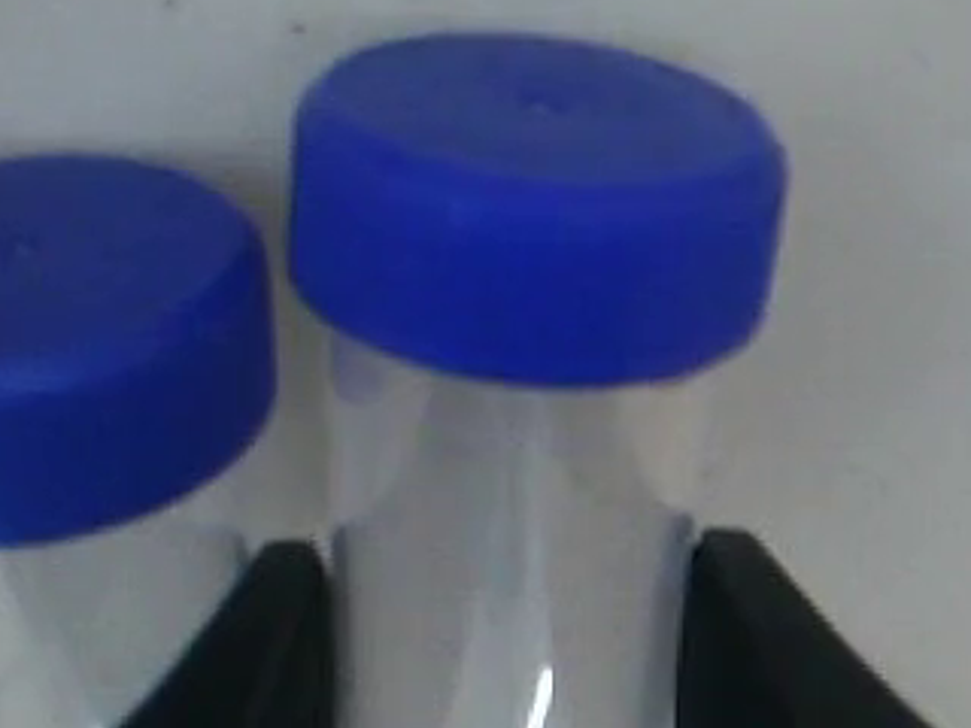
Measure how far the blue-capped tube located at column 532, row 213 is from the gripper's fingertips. Approximately 4.8 cm.
